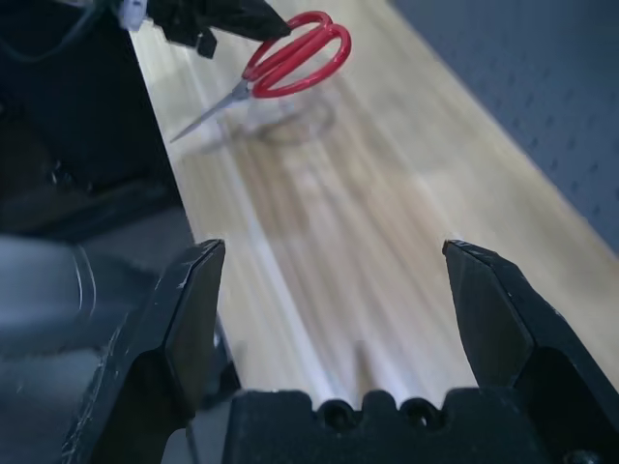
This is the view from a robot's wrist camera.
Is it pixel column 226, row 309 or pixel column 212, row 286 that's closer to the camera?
Pixel column 212, row 286
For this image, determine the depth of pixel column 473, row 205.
12.1 inches
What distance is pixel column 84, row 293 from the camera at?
13.0 inches
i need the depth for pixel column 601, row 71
9.7 inches
